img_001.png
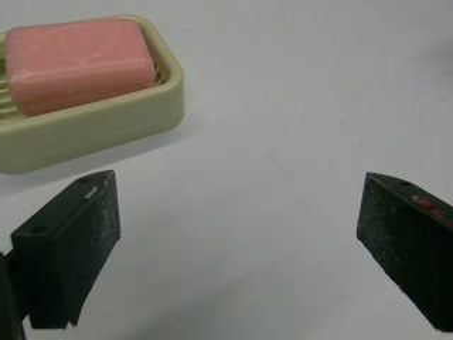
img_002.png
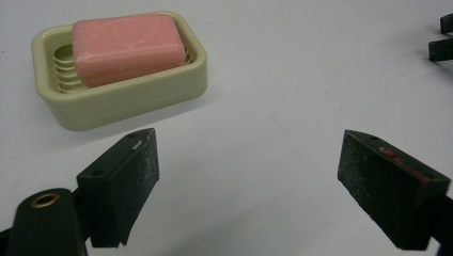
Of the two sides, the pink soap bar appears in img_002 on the left.
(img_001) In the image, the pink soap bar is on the left.
